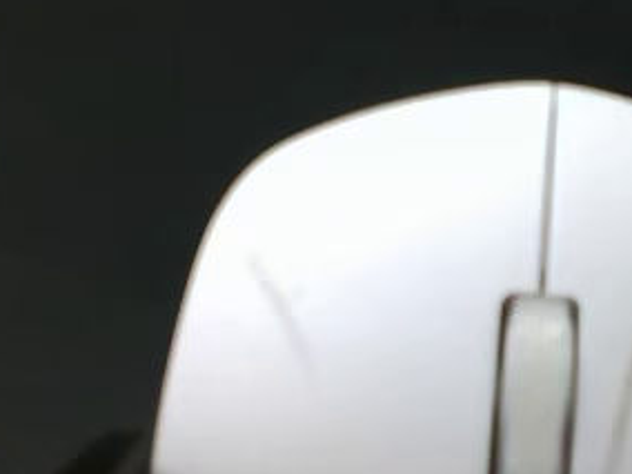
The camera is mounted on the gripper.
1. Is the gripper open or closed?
Can't tell; the gripper isn't clearly visible.
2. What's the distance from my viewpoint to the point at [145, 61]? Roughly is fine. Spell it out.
Seven inches.
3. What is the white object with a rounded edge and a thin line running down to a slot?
A computer mouse.
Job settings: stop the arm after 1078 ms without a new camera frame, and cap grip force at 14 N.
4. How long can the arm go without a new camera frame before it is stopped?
The arm is stopped after 1078 ms without a new camera frame.
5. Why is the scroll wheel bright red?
It isn't red; it's pale whitish-grey.
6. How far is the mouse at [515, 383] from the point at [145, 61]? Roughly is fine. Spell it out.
Three inches.
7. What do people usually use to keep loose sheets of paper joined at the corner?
A staple or paper clip.
